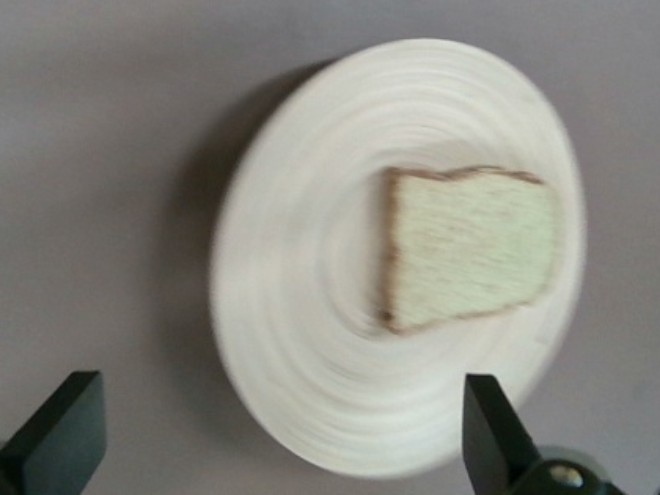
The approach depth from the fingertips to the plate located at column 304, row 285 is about 0.237m.
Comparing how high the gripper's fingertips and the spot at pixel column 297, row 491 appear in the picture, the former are higher.
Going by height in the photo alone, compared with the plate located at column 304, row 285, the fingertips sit lower.
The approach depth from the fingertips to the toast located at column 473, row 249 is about 0.281m.
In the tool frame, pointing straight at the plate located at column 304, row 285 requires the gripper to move down.
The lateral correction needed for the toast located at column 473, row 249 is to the right.
